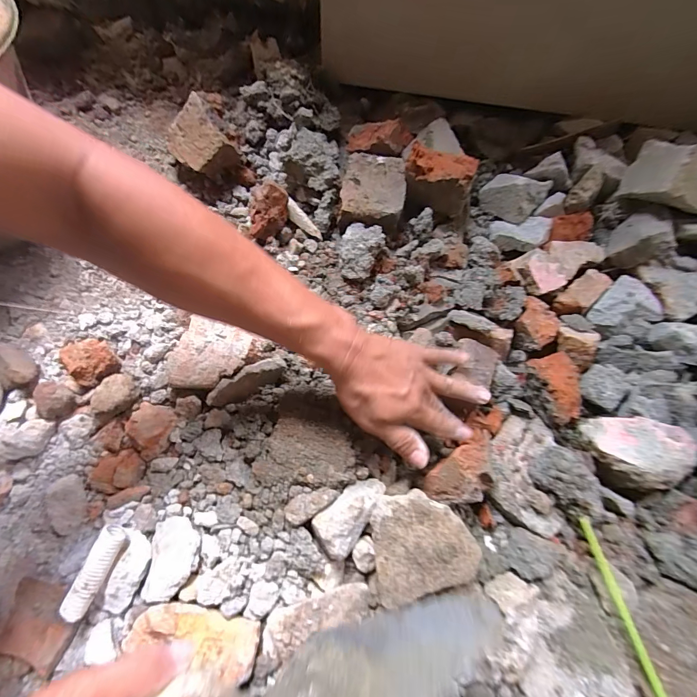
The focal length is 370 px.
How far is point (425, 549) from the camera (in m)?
0.303
